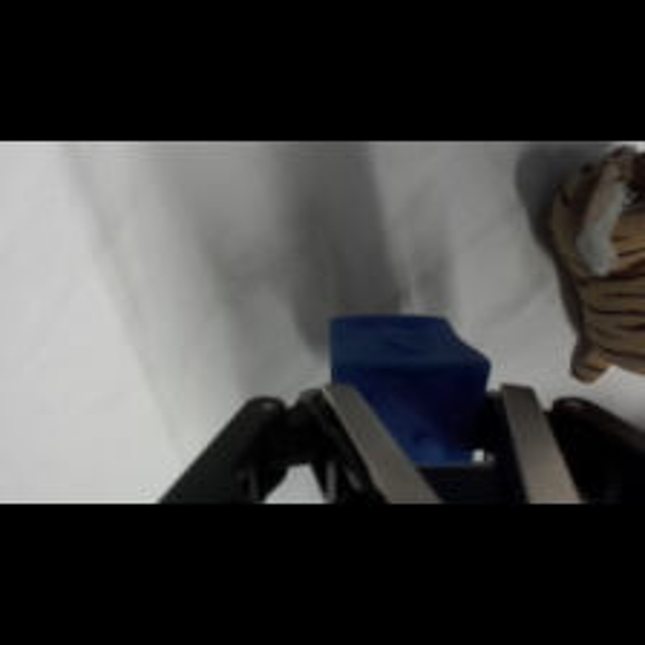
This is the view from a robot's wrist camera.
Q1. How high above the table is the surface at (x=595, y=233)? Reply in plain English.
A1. It's 4.6 centimetres up.

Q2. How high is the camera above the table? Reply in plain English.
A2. The camera is at 20.8 centimetres.

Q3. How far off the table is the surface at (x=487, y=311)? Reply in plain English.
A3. Its height is 0.0 centimetres.

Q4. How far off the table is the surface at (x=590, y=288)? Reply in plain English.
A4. It's 2.6 centimetres up.

